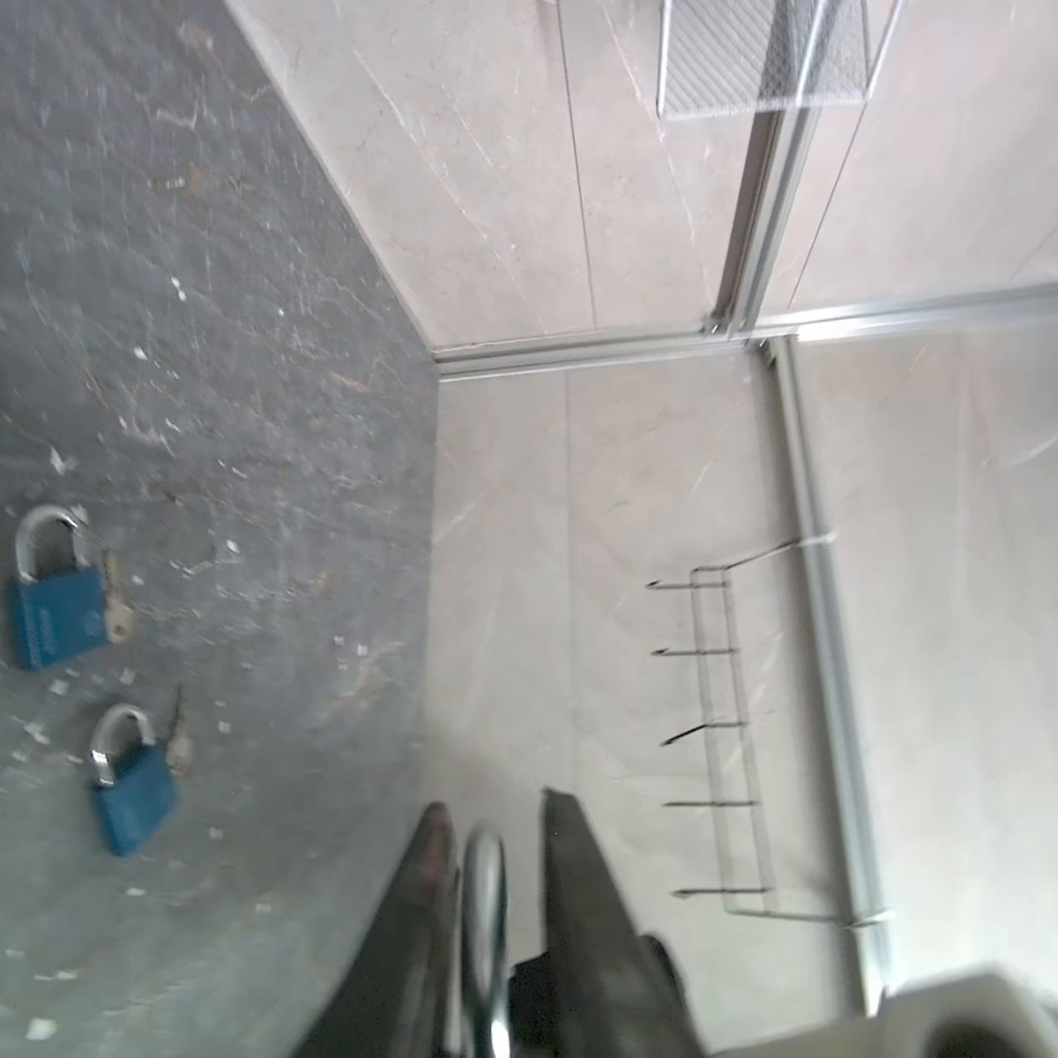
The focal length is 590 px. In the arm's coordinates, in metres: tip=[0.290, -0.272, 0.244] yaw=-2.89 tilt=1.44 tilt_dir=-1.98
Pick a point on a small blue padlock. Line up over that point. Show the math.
Small blue padlock: pixel (133, 784)
Spot straight below the gripper: left of the image
Offset right in the image ≈ 0.167 m
Offset up in the image ≈ 0.014 m
Image right, in the arm's axes = (cos(yaw), sin(yaw)) = (cos(-2.89), sin(-2.89)) = (-0.969, -0.249)
Image up, in the arm's axes = (-sin(yaw), cos(yaw)) = (0.249, -0.969)
Move = offset right · image right + offset up · image up = 0.167 · (-0.969, -0.249) + 0.014 · (0.249, -0.969) = (-0.158, -0.055) m
Goal = tip + move = (0.290, -0.272) + (-0.158, -0.055) = (0.132, -0.327) m
Distance to move = √((-0.158)² + (-0.055)²) = 0.167 m
Lined up before moving (within 0.02 m)? 0.167 ≥ 0.02, so no
